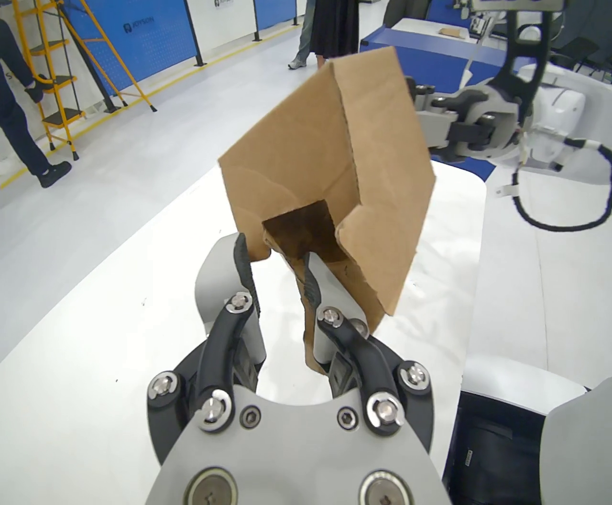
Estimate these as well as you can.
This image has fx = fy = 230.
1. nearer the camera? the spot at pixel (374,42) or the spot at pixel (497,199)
the spot at pixel (374,42)
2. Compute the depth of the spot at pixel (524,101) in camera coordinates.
175 mm
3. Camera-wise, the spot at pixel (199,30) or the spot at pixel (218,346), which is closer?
the spot at pixel (218,346)
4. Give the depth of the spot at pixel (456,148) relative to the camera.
159 mm
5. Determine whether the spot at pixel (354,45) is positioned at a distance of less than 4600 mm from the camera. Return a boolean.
true
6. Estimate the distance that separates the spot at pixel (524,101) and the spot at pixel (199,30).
3946 mm
